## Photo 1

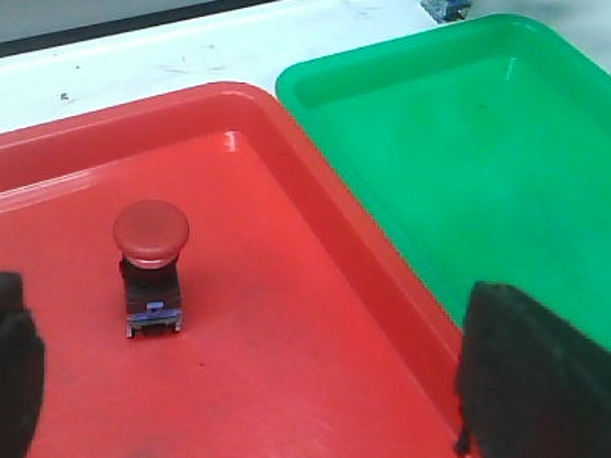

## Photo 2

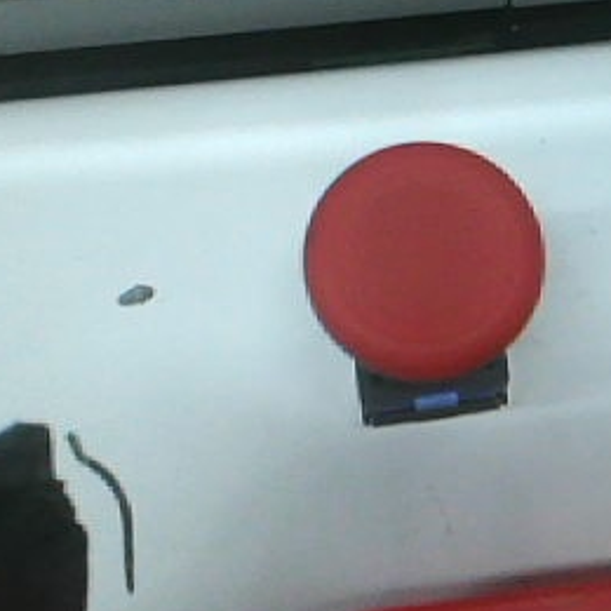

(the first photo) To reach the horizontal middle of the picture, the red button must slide right.
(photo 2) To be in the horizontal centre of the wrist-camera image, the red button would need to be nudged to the left.
